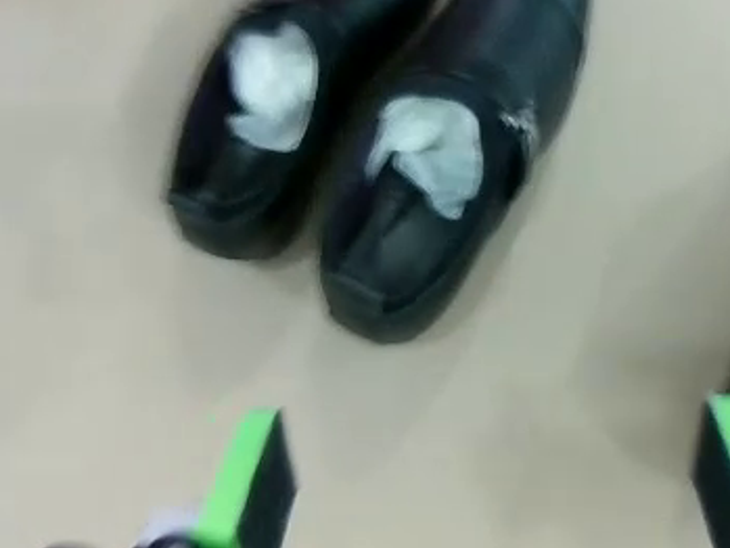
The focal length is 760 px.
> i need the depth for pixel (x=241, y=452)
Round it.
Somewhere near 13 cm.
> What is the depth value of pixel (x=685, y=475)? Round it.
Depth: 40 cm.
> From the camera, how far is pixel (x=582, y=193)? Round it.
Somewhere near 42 cm.
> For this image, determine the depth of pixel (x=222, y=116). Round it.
About 40 cm from the camera.
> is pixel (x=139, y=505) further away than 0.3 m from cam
Yes.
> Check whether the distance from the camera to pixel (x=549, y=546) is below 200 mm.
No.
